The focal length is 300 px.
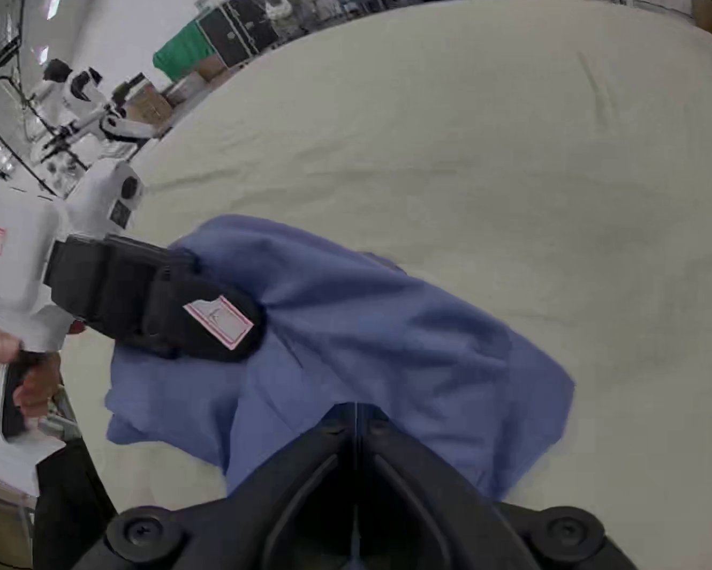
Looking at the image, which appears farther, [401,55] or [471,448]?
[401,55]

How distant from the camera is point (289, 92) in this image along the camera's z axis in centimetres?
56.3

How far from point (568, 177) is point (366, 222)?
0.580ft

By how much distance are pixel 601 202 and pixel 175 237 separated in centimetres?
49.4

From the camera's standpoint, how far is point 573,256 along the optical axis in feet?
0.56

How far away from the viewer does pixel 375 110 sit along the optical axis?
0.36 metres

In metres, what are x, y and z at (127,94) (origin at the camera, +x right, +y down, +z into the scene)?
(-5.842, -4.837, 5.304)

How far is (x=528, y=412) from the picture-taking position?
129 millimetres

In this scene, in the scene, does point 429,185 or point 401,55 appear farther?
point 401,55

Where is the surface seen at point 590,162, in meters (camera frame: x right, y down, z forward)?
(0.203, -0.105, 0.199)

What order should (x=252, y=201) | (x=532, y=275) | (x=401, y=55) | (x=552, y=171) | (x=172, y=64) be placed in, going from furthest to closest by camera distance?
(x=172, y=64) → (x=401, y=55) → (x=252, y=201) → (x=552, y=171) → (x=532, y=275)

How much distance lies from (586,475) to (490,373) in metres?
0.08

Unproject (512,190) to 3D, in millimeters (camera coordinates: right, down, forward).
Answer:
(125, -75, 216)

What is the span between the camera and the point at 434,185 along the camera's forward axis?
0.818 feet

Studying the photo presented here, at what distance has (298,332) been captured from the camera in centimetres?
17.6

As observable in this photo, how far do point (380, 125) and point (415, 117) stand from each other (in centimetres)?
4.4

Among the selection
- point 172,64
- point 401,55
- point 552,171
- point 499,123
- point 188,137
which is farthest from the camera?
point 172,64

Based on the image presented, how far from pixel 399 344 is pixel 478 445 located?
65mm

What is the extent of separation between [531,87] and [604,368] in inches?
13.16

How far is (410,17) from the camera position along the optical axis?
694 millimetres

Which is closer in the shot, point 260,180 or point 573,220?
point 573,220

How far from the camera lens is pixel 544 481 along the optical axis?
115 mm

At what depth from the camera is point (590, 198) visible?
0.18 metres
